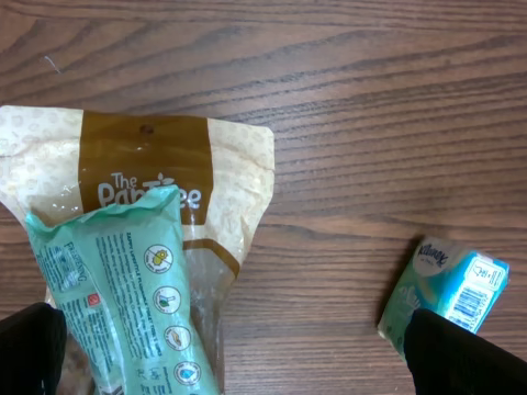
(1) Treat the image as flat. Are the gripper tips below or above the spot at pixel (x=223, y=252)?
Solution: below
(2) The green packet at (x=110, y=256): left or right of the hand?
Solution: left
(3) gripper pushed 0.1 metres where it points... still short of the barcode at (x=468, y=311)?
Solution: no
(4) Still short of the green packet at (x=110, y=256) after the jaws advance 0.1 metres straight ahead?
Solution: no
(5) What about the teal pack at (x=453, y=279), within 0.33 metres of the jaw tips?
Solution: yes
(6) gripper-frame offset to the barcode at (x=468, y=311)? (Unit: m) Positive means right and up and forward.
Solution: 0.13, -0.07, 0.07
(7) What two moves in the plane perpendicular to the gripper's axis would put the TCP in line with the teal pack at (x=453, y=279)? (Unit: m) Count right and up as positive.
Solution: 0.12, -0.05
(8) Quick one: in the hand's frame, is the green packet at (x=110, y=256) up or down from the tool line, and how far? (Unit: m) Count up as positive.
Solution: -0.02
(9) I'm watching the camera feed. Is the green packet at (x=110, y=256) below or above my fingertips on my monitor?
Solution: above
